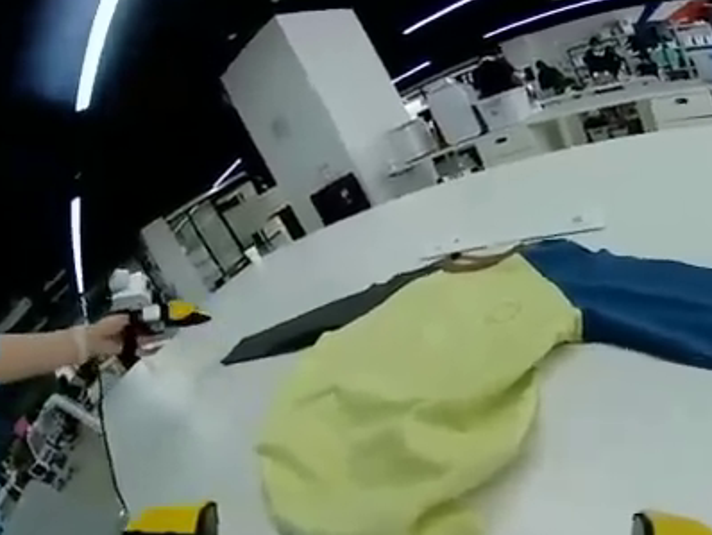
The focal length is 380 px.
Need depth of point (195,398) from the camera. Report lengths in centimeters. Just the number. 61.9
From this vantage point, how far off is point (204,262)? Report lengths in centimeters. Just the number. 604.1
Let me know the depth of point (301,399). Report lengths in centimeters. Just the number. 33.6
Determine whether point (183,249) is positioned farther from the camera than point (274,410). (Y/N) Y.
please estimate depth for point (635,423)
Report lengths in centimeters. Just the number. 16.1
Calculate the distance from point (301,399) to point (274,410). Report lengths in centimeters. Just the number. 2.9
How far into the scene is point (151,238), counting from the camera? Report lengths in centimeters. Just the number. 559.8
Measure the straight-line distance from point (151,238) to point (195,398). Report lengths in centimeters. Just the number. 592.0
